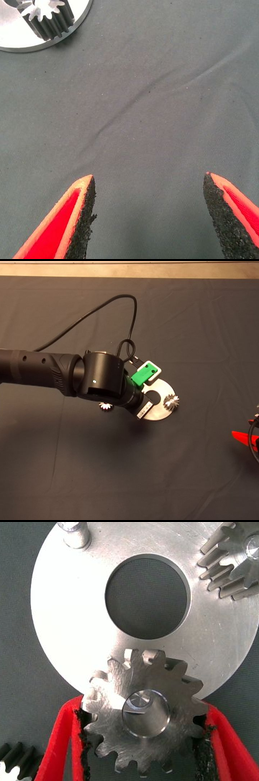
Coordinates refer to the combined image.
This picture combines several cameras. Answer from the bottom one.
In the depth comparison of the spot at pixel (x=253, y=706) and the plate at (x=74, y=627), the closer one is the plate at (x=74, y=627).
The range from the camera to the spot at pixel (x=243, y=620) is 145 mm.
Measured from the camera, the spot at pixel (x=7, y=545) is 138 mm away.
